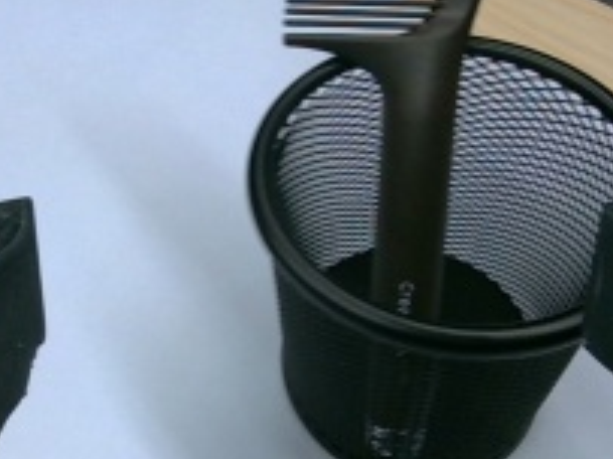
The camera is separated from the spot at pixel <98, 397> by 21.9 centimetres.
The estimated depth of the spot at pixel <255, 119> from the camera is 29.5 centimetres.
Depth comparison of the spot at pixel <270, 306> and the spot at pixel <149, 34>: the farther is the spot at pixel <149, 34>.
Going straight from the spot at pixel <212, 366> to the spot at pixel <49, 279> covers 7.5 centimetres.
